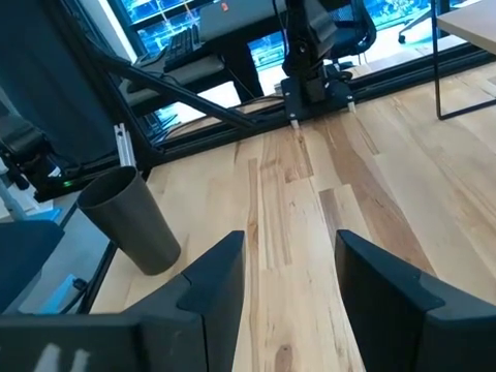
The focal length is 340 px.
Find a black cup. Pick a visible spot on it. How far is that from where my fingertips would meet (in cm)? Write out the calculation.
Where the fingertips would meet: at (293, 243), depth ≈ 10.9 cm
Black cup: at (117, 203), depth ≈ 36.5 cm
Forward = object depth - fingertip depth = 36.5 - 10.9 = 25.6 cm
Right of the fingertips ≈ -16.8 cm
Down from the fingertips ≈ -0.1 cm
Distance = √(forward² + right² + down²) = √(25.6² + (-16.8)² + (-0.1)²) = 30.6 cm
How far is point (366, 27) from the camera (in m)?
2.433
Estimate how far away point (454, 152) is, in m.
0.439
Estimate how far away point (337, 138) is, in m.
0.554
